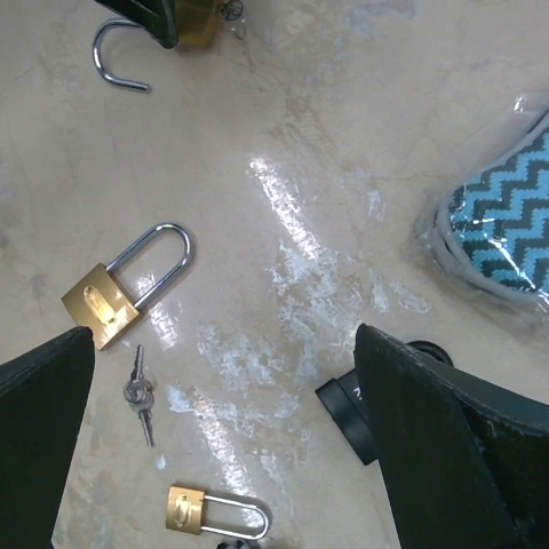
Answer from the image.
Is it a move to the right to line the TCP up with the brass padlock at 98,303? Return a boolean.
false

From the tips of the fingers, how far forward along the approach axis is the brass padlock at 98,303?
5 inches

